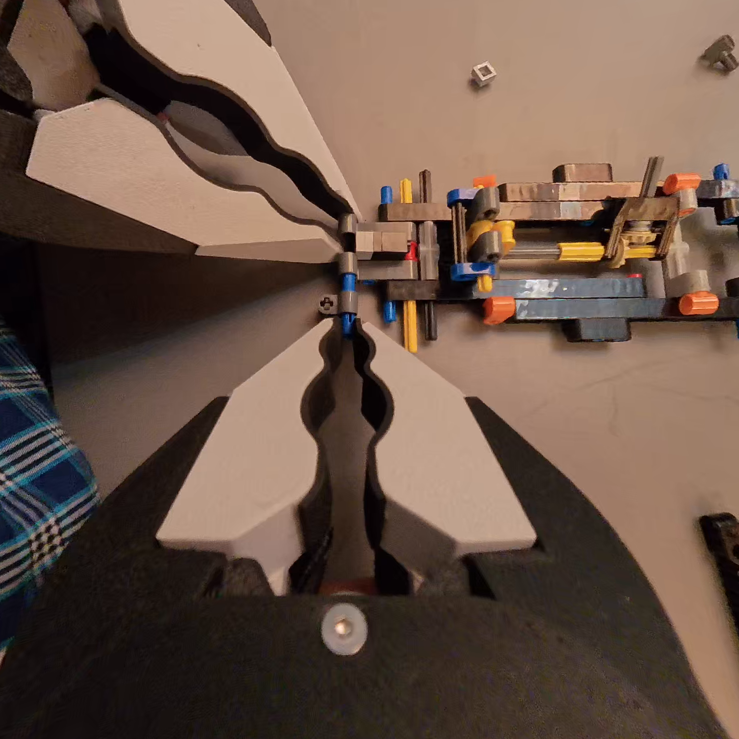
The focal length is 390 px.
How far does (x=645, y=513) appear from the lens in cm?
15.3

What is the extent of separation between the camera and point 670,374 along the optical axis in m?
0.163

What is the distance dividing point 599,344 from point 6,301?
23.5 centimetres

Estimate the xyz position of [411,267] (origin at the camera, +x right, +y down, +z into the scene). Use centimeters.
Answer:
(1.5, -4.0, 15.2)

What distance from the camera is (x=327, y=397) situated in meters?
0.105

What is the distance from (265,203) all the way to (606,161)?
0.155 metres

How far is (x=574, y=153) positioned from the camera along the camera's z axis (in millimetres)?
177

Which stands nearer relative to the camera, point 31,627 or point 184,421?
point 31,627

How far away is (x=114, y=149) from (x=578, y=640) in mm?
133

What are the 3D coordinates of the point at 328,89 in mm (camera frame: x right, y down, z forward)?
(-20, -128, 174)

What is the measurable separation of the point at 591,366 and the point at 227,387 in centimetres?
14.4

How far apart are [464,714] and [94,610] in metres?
0.049

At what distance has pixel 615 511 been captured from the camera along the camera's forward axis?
152mm

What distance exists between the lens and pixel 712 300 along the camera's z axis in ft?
0.489

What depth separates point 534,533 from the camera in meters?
0.067

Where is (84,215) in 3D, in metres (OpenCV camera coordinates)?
(-0.071, -0.038, 0.092)

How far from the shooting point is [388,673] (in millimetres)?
47

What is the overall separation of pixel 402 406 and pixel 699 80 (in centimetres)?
22.7

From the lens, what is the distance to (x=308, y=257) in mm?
141
